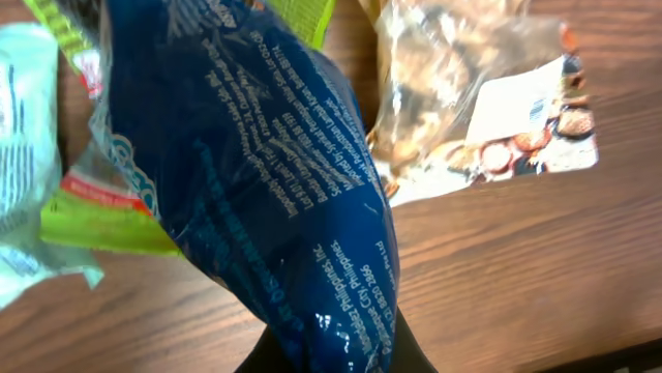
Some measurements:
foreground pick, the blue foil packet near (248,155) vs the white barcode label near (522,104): the blue foil packet
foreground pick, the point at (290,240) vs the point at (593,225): the point at (290,240)
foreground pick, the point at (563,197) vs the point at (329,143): the point at (329,143)
